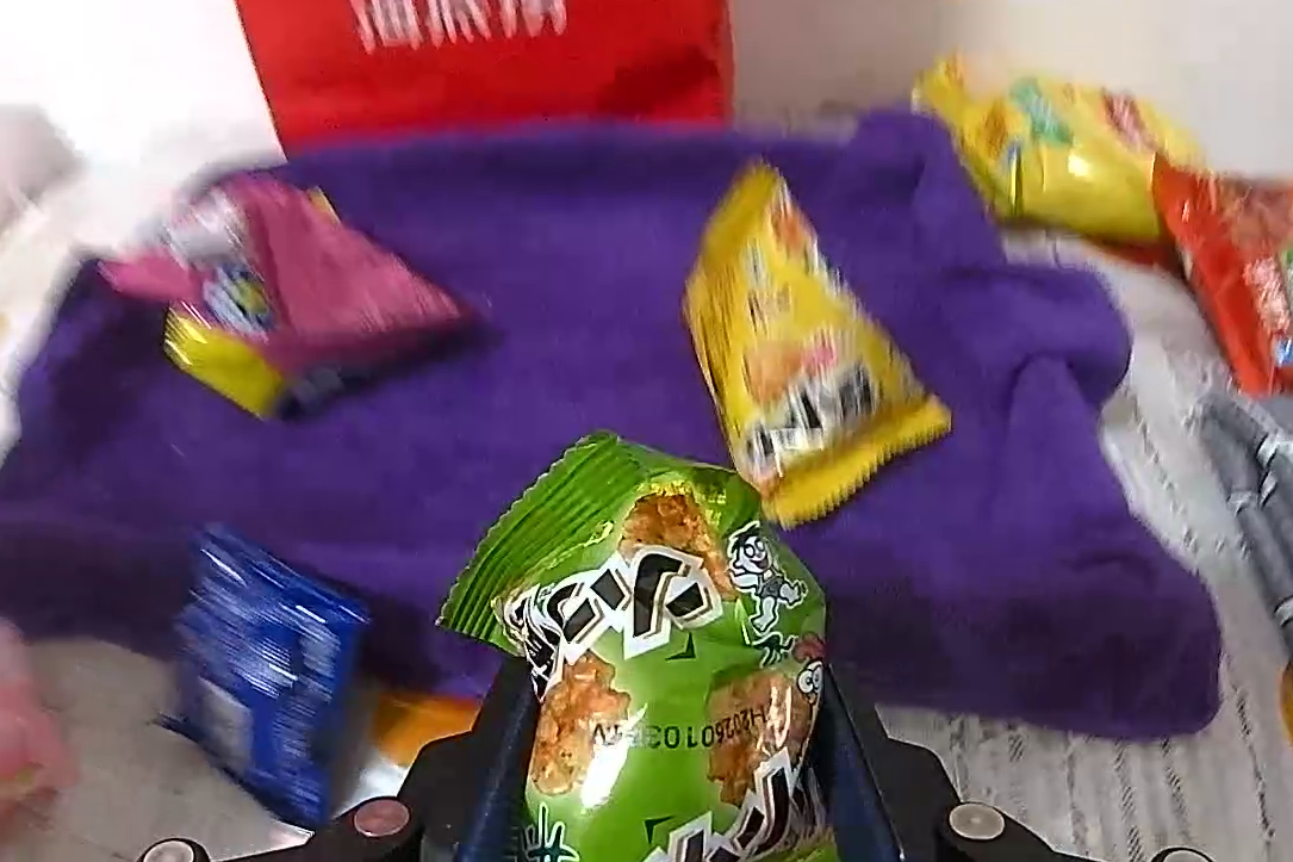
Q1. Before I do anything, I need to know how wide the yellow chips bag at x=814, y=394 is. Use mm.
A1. about 45 millimeters

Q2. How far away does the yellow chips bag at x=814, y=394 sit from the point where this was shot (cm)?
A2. about 17.6 centimeters

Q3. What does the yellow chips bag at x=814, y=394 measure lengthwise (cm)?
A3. about 7.8 centimeters

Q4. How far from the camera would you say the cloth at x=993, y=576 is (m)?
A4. about 0.142 meters

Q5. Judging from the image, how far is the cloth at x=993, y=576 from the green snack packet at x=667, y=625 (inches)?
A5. about 3.2 inches

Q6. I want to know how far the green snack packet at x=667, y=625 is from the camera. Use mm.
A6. about 96 millimeters

